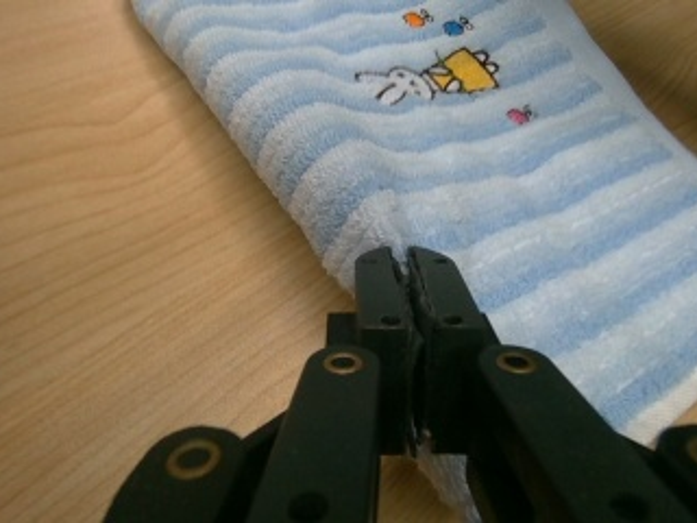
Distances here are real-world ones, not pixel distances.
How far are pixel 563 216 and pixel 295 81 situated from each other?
10.1 cm

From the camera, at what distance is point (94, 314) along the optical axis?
0.12m

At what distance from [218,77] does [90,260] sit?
0.228 feet

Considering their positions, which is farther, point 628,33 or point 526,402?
point 628,33

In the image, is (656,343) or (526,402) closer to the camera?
(526,402)

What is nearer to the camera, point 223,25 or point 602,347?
point 602,347

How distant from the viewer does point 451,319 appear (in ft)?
0.27

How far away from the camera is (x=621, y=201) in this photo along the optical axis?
6.61 inches

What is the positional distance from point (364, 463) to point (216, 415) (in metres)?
0.07

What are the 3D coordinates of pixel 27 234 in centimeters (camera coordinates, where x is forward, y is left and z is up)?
(13.4, 9.2, 0.8)

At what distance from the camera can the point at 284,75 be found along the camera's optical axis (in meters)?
0.15

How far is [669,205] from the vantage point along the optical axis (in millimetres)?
169

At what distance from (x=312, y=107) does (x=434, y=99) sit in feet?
0.20

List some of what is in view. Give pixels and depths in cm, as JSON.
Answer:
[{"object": "towel", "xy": [543, 186], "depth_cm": 16.7}]

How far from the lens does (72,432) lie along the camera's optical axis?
0.357 ft

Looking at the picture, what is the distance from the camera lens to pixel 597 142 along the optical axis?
0.592 ft

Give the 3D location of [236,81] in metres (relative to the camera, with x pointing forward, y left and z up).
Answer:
(0.149, 0.035, 0.057)

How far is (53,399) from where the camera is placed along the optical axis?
0.368 feet
